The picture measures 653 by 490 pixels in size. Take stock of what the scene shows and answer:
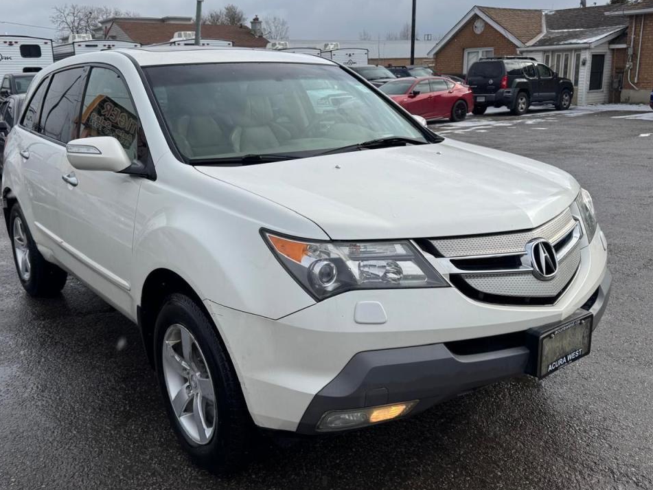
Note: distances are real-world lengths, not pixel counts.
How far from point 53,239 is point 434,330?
9.45 feet

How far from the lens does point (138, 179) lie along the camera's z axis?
311 cm

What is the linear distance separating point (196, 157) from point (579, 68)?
28.5 metres

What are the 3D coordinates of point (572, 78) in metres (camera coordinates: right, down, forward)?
(10.49, -7.11, 28.90)

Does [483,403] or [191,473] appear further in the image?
[483,403]

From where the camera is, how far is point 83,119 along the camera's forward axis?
12.7 ft

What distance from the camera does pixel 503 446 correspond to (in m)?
3.06

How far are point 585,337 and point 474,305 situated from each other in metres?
0.68

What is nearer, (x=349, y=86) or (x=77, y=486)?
(x=77, y=486)

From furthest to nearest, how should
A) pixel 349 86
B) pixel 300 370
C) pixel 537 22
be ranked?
pixel 537 22
pixel 349 86
pixel 300 370

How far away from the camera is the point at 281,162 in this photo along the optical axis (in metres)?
3.05

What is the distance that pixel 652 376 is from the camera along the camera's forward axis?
12.1 ft

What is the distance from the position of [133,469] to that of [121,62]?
82.6 inches

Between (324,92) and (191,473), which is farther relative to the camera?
(324,92)

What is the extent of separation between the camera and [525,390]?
11.7ft

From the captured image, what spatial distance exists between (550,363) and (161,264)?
5.21ft

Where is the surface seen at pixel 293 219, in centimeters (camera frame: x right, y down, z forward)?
(-12, -9, 235)

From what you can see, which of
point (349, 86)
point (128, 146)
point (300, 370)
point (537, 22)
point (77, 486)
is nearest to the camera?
point (300, 370)

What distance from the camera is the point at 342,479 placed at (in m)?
2.82

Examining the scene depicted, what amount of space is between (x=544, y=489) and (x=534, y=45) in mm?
30913

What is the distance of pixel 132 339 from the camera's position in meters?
4.33

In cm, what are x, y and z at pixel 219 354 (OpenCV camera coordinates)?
(-41, 42, 253)

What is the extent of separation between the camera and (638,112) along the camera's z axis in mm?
23208
